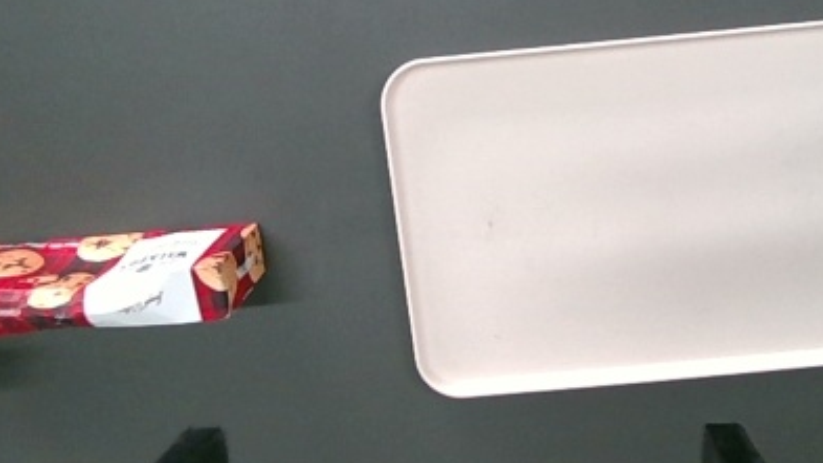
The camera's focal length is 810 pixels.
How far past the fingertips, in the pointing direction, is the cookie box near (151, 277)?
37.2 cm.
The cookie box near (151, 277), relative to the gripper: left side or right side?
Left.
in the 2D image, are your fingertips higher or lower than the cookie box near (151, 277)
Lower.
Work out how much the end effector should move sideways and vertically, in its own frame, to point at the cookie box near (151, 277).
Left 23.2 cm; down 8.3 cm.
